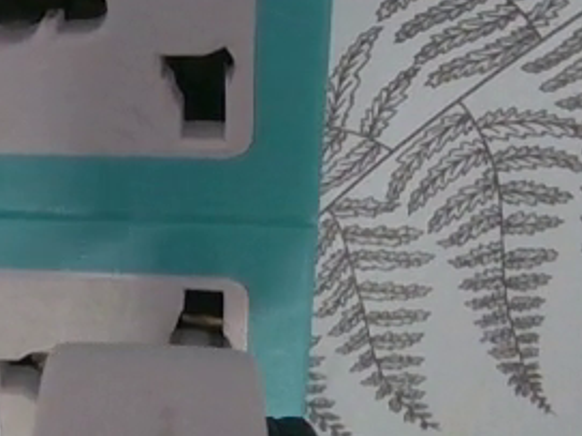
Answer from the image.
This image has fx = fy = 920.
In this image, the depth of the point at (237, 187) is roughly 10.3 centimeters.
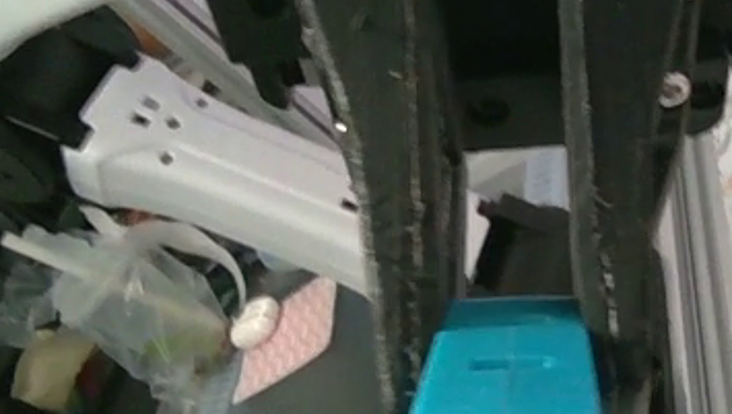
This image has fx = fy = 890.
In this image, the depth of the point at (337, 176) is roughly 43.6 centimeters.
